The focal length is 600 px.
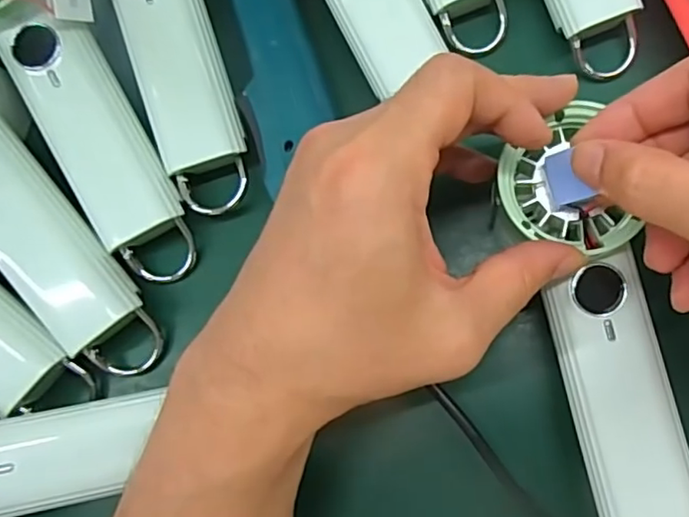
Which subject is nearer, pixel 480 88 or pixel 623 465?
pixel 480 88

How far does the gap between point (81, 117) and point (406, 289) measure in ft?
0.655

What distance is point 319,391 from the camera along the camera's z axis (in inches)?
7.60

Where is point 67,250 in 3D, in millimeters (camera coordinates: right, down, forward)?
(-122, -4, 296)

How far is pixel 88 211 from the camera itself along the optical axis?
1.001 feet

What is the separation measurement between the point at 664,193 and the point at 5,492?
28.1 cm

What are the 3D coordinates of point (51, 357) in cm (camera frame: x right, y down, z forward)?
(-12.7, 4.4, 29.3)

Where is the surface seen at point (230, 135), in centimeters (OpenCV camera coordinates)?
(-5.1, -5.8, 29.4)

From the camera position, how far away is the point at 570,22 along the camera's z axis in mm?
271

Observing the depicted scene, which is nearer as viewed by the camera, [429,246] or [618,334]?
[429,246]

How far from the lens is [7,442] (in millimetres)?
283

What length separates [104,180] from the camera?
30.2cm

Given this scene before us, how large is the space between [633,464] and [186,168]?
240 millimetres

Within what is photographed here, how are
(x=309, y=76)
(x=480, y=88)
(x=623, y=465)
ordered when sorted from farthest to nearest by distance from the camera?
(x=309, y=76) → (x=623, y=465) → (x=480, y=88)

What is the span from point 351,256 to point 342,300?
0.014 m

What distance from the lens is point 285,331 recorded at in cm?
18.9

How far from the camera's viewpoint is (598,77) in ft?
0.938

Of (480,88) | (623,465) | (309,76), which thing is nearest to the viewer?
(480,88)

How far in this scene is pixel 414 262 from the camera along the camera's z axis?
181 mm

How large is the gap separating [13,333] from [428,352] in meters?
0.204

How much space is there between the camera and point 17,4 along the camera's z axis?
0.964ft

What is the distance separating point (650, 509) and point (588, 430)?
3.6 cm
